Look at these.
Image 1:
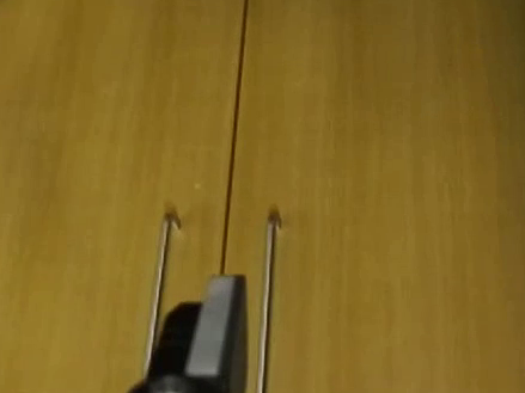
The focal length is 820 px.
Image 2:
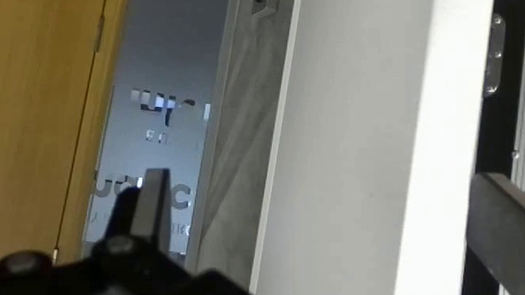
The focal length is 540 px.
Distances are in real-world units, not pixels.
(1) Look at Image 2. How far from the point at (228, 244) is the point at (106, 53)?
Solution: Around 0.66 metres
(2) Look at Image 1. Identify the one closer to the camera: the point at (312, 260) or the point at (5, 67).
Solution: The point at (312, 260)
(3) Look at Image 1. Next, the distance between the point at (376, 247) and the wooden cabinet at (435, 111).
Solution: Around 0.33 metres
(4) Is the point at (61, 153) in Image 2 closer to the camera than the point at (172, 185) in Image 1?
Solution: Yep
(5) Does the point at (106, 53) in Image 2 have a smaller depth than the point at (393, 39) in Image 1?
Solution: Yep
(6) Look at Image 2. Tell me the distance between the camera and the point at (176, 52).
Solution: Around 1.69 metres
